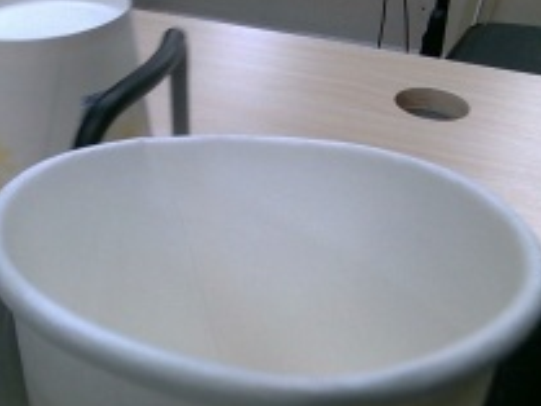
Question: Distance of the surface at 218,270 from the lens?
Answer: 95mm.

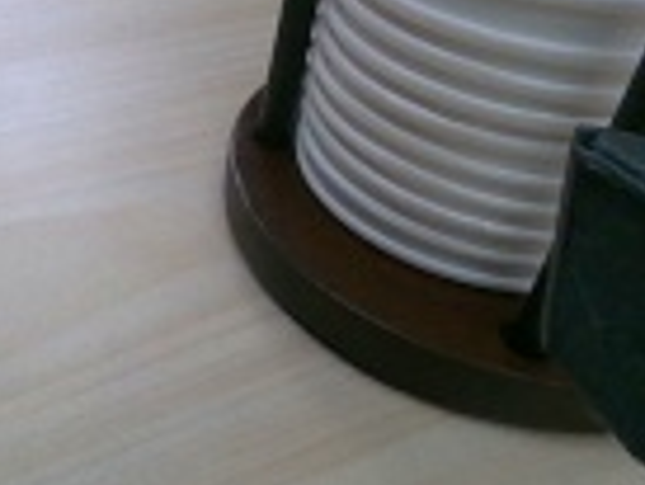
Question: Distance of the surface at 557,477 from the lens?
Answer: 176mm.

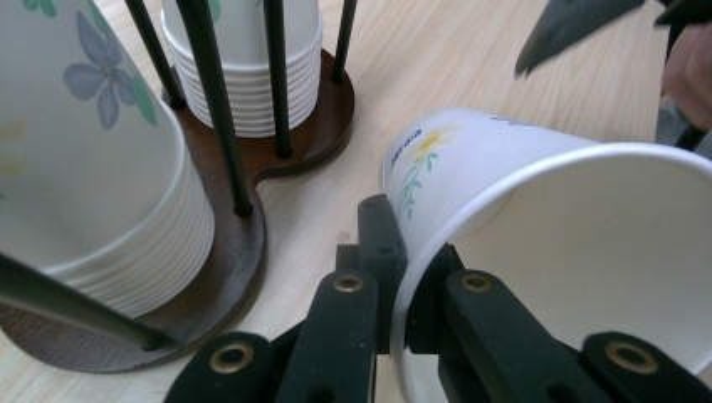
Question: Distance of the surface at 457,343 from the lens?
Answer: 69mm.

